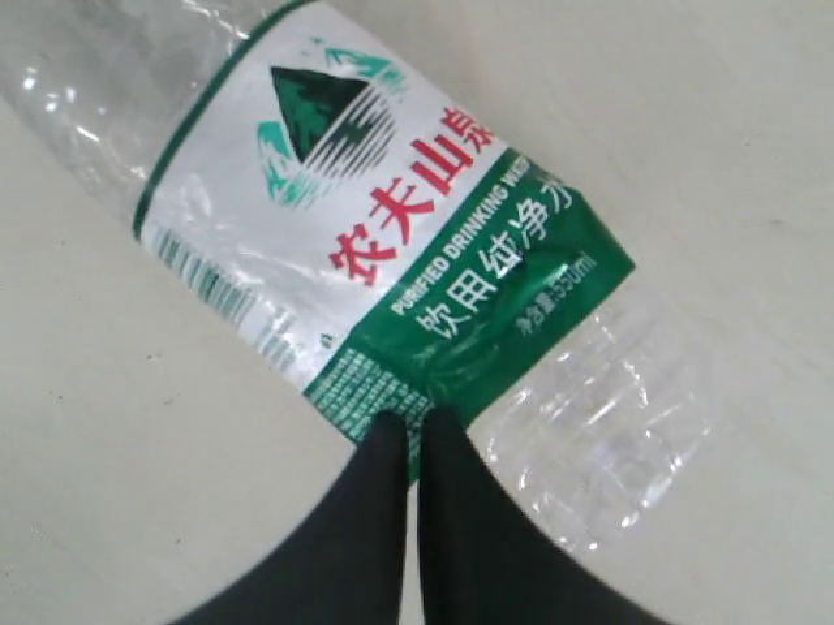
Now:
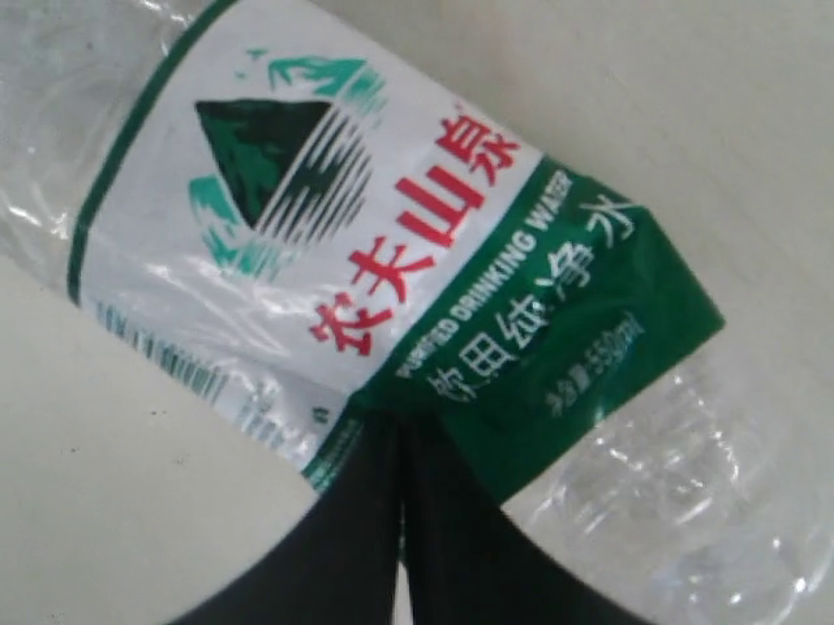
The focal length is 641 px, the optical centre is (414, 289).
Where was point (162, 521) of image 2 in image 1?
[181, 456]
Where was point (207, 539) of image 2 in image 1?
[221, 470]
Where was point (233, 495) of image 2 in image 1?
[251, 427]
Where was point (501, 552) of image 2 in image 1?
on the gripper
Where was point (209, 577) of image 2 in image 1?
[216, 507]
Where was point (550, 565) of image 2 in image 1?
on the gripper
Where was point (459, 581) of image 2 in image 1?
on the gripper
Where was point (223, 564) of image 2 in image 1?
[231, 492]
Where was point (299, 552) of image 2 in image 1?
on the gripper
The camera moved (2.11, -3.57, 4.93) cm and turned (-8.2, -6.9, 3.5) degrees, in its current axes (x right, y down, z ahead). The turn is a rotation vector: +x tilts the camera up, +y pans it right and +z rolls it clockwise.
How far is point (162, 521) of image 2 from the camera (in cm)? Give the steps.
Match in image 1: (181, 456)
Lens distortion: small
With the camera's turn undone = (181, 456) rotated by (8.2, 6.9, -3.5) degrees = (277, 368)
Shift in y = 368 - 521 = -153 px
Pixels from centre = 368 - 289 = 79 px
Depth = (focal length · move down - pixels from centre · move ahead) / shift = (641 · (-3.57) - 79 · 4.93) / (-153) = (-2288.37 - 389.47) / (-153) = -2677.84 / (-153) = 17.5 cm
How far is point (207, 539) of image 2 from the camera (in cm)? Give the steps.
Match in image 1: (221, 470)
Lens distortion: small
With the camera's turn undone = (221, 470) rotated by (8.2, 6.9, -3.5) degrees = (315, 379)
Shift in y = 379 - 539 = -160 px
Pixels from centre = 379 - 289 = 90 px
Depth = (focal length · move down - pixels from centre · move ahead) / shift = (641 · (-3.57) - 90 · 4.93) / (-160) = (-2288.37 - 443.7) / (-160) = -2732.07 / (-160) = 17.1 cm
